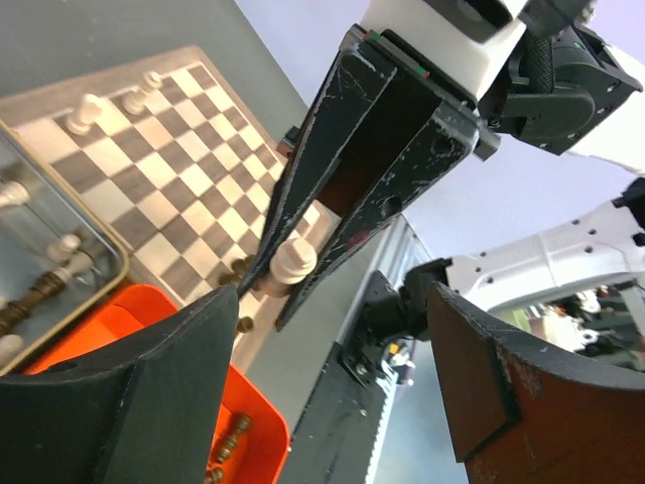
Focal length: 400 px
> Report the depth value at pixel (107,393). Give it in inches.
2.5in
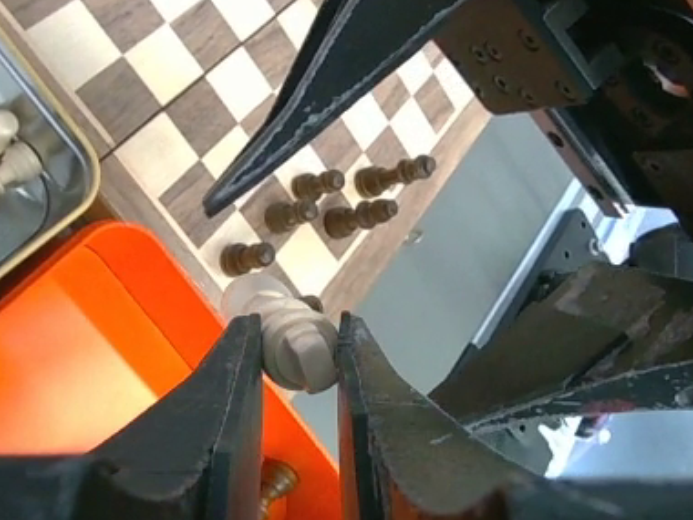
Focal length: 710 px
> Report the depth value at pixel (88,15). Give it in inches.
11.6in
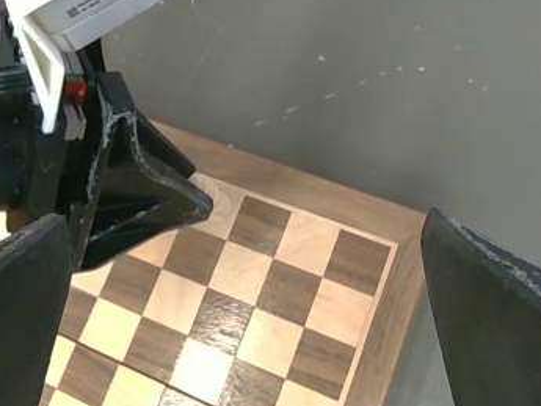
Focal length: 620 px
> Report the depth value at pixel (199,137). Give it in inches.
16.4in
